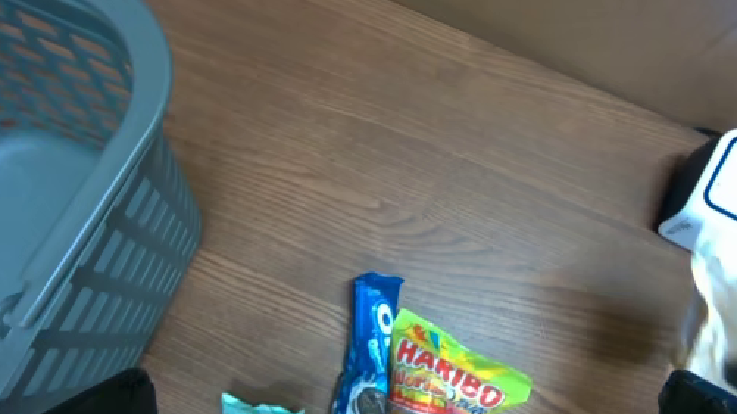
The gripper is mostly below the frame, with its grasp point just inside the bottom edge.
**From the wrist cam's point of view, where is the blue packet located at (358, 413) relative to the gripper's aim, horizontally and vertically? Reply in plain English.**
To line the gripper up with the blue packet located at (358, 413), it should move 4.0 cm left and 27.4 cm down.

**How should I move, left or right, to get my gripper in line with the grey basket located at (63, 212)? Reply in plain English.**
To grasp the grey basket, the jaws have to slide left.

